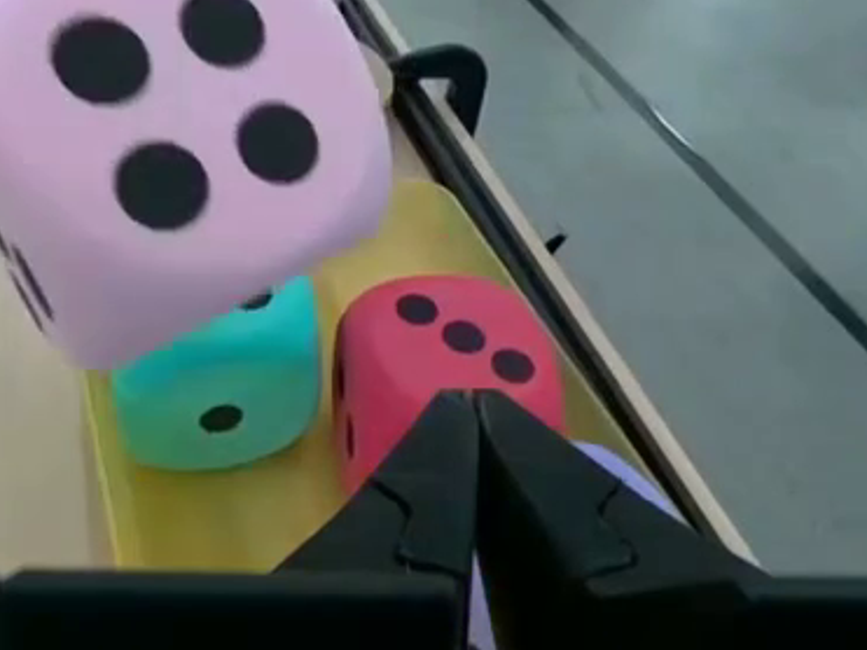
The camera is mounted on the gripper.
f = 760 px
The pink die at (155, 90) would end up on which side, right or left, if the picture were turned through 360°?
1) right 2) left
2
From the camera's angle, does the cyan die at (218, 393) head right if it's pushed away from the red die at (440, 333)?
1) no 2) yes
1
Which of the cyan die at (218, 393) or the red die at (440, 333) could be slid right, as the camera sees it, without getting any closer to the other?
1) the red die 2) the cyan die
1
Towing the cyan die at (218, 393) and the pink die at (155, 90) away from the lens together, is the pink die at (155, 90) the trailing one?
1) no 2) yes
2
